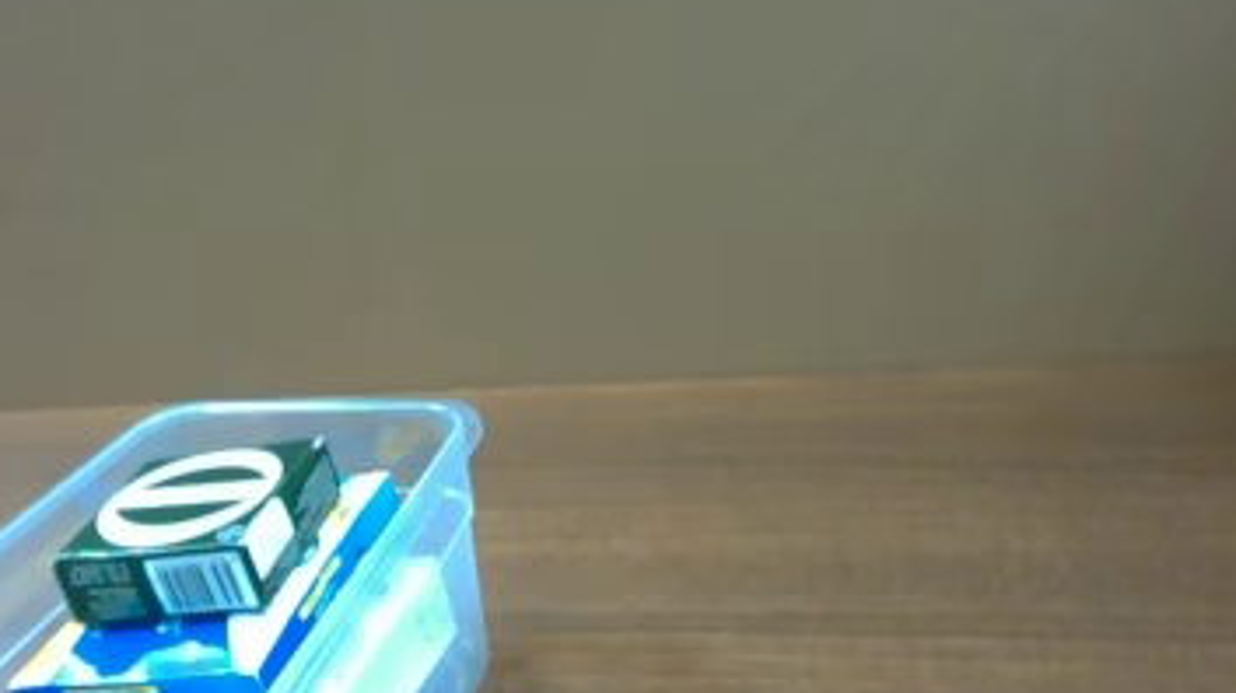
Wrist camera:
open gripper how much for the green box at (190, 547) (centimetres)? Number only. Answer: 7.3
